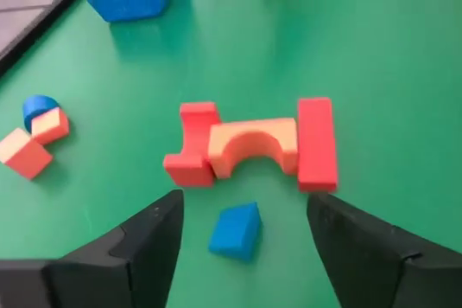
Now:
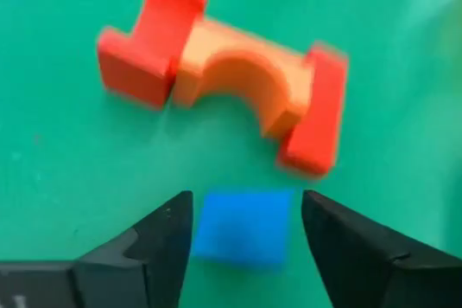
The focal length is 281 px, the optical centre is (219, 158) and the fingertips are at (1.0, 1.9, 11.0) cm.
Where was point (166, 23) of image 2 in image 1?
[197, 138]
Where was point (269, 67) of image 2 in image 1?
[264, 134]
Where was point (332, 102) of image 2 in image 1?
[322, 135]
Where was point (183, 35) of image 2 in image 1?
[206, 142]
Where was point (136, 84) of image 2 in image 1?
[193, 178]
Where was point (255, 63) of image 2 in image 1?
[254, 136]
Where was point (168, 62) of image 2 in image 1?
[201, 157]
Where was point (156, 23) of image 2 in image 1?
[192, 140]
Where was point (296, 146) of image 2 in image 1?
[304, 175]
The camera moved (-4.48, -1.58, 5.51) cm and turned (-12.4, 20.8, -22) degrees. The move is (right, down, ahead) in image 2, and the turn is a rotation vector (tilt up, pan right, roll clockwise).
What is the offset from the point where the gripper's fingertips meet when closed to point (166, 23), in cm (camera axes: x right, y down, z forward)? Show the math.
Match in image 1: (197, 138)
Lens distortion: small
With the camera's turn undone = (197, 138) rotated by (12.4, -20.8, 22) degrees = (109, 41)
Disparity in x = 109 - 166 = -57 px
Pixels from centre = 109 - 219 = -110 px
Depth = (focal length * move right - pixels from centre * move ahead) / disparity = (281 * (-4.48) - (-110) * 5.51) / (-57) = (-1258.88 - (-606.1)) / (-57) = -652.78 / (-57) = 11.5 cm
Right of the camera = (x - centre x) * depth / focal length = (166 - 219) * 11.5 / 281 = -2.2 cm
Down from the camera = (y - centre y) * depth / focal length = (23 - 158) * 11.5 / 281 = -5.5 cm
From the fingertips = (right, down, depth) - fingertips = (-2.2, -5.5, 11.5) - (1.0, 1.9, 11.0) = (-3.2, -7.4, 0.5) cm
Between the fingers? no
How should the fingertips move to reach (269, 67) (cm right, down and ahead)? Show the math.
Match in image 1: (264, 134)
Lens distortion: small
With the camera's turn undone = (264, 134) rotated by (12.4, -20.8, 22) degrees = (181, 71)
Disparity in x = 181 - 269 = -88 px
Pixels from centre = 181 - 219 = -38 px
Depth = (focal length * move right - pixels from centre * move ahead) / disparity = (281 * (-4.48) - (-38) * 5.51) / (-88) = (-1258.88 - (-209.38)) / (-88) = -1049.5 / (-88) = 11.9 cm
Right of the camera = (x - centre x) * depth / focal length = (269 - 219) * 11.9 / 281 = 2.1 cm
Down from the camera = (y - centre y) * depth / focal length = (67 - 158) * 11.9 / 281 = -3.9 cm
From the fingertips = (right, down, depth) - fingertips = (2.1, -3.9, 11.9) - (1.0, 1.9, 11.0) = (1.1, -5.8, 0.9) cm
Between the fingers? no
